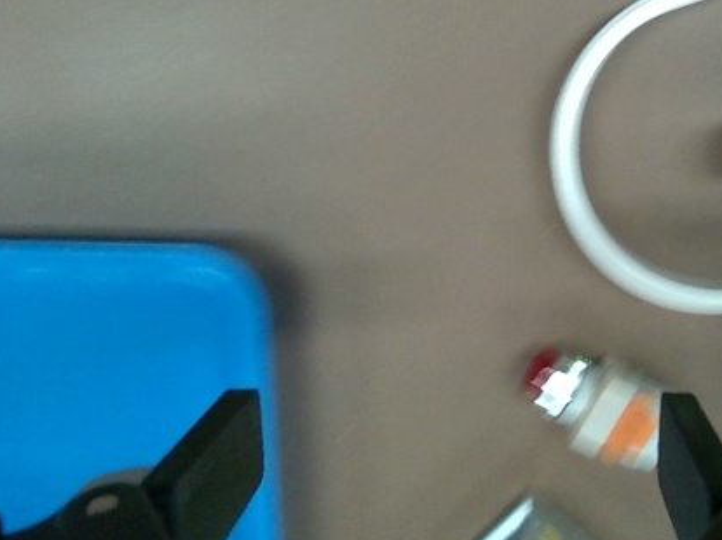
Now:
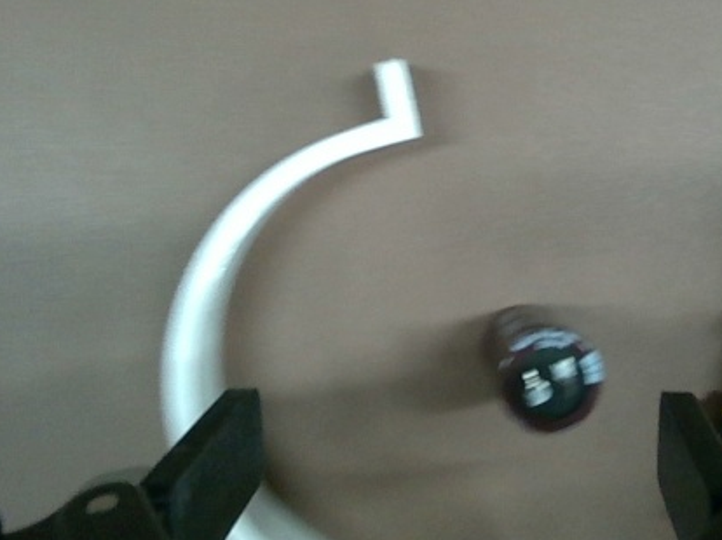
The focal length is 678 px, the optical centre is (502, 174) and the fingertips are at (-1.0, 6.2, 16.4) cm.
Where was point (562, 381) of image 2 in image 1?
out of view
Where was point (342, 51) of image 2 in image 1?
out of view
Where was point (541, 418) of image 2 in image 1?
out of view
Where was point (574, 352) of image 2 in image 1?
out of view
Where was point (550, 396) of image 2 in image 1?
out of view
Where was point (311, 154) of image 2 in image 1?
[642, 8]
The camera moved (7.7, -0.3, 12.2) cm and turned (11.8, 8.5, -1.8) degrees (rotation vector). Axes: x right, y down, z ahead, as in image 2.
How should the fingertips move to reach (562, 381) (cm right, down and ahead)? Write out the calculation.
Same point in image 1: out of view, so can't triangulate
Depth ≈ 18.8 cm
Right of the camera = (x - centre x) × depth / focal length = (562 - 502) × 18.8 / 678 = 1.7 cm
Down from the camera = (y - centre y) × depth / focal length = (381 - 174) × 18.8 / 678 = 5.7 cm
Offset = (right, down, depth) - fingertips = (1.7, 5.7, 18.8) - (-1.0, 6.2, 16.4) = (2.7, -0.5, 2.4) cm
Between the fingers? no
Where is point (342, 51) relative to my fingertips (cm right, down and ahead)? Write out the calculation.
Same point in image 1: out of view, so can't triangulate
Depth ≈ 22.8 cm
Right of the camera = (x - centre x) × depth / focal length = (342 - 502) × 22.8 / 678 = -5.4 cm
Down from the camera = (y - centre y) × depth / focal length = (51 - 174) × 22.8 / 678 = -4.1 cm
Offset = (right, down, depth) - fingertips = (-5.4, -4.1, 22.8) - (-1.0, 6.2, 16.4) = (-4.4, -10.3, 6.4) cm
Between the fingers? no
